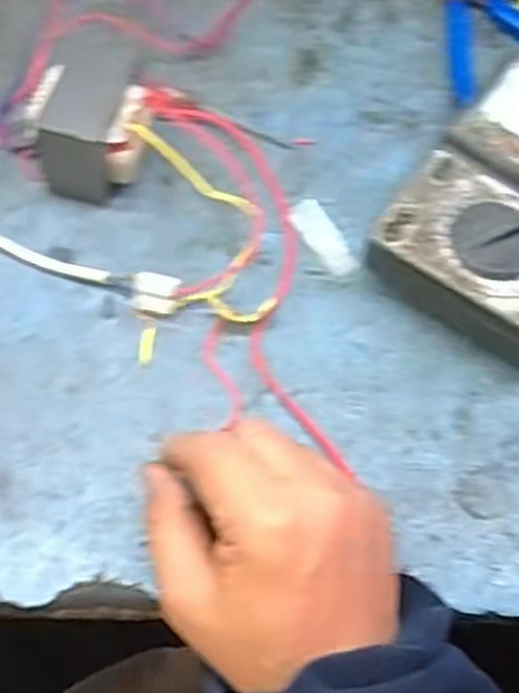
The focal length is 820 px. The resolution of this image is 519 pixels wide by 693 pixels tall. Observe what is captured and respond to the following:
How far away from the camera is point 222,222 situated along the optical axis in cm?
46.9

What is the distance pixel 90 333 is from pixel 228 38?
227 mm

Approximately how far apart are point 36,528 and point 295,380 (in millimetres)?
148

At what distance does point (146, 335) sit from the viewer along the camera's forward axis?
0.433 metres

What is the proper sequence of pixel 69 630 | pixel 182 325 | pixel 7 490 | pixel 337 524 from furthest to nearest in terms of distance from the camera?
pixel 69 630
pixel 182 325
pixel 7 490
pixel 337 524

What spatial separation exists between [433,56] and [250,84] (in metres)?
0.119

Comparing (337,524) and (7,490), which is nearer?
(337,524)

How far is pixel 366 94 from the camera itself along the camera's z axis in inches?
20.59

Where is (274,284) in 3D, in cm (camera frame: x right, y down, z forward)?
(0.8, -3.3, 44.9)

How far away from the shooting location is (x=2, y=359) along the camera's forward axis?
42.6cm

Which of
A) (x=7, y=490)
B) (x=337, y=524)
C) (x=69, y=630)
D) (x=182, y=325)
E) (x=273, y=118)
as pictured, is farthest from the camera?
(x=69, y=630)

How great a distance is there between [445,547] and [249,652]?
0.393 feet

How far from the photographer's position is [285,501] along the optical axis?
0.313m

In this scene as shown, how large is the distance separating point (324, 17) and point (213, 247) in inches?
7.70

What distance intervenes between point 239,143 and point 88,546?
24.9 cm

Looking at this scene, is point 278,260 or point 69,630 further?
point 69,630

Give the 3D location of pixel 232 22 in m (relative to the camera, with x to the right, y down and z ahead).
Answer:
(-0.018, -0.210, 0.543)

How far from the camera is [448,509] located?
397mm

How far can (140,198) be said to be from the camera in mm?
476

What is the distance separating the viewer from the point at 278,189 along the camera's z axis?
1.570 feet

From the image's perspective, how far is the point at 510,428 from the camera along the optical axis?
16.38 inches

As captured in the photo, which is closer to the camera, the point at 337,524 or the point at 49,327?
the point at 337,524

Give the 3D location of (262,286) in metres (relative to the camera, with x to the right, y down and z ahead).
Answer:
(0.001, -0.032, 0.446)
